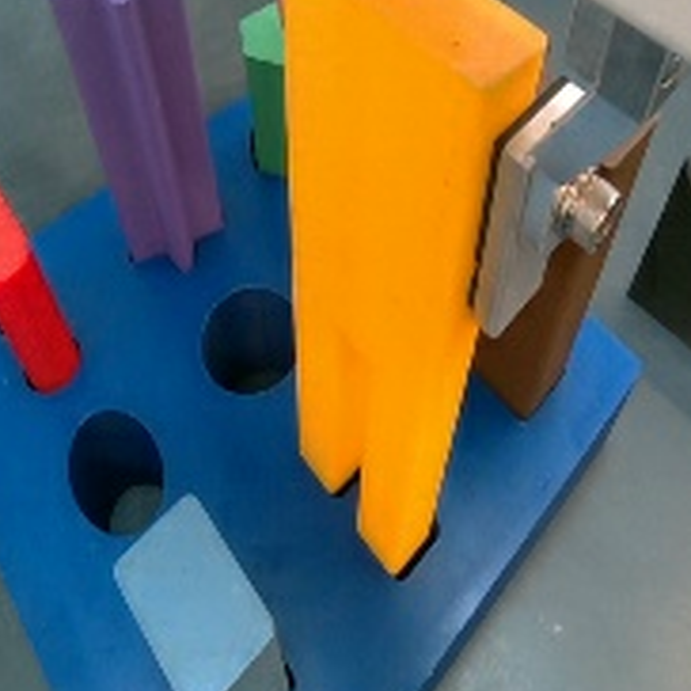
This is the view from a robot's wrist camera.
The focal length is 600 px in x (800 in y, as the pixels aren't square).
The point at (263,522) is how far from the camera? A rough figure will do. 0.22 meters.
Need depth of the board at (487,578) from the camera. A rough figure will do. 0.21 meters.
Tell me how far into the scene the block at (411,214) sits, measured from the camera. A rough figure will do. 0.12 meters.
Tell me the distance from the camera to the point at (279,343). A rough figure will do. 0.29 meters.
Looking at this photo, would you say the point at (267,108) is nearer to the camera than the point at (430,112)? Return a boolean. False
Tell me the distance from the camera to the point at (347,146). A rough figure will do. 0.13 meters.
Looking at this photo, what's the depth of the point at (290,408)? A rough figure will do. 0.24 meters.
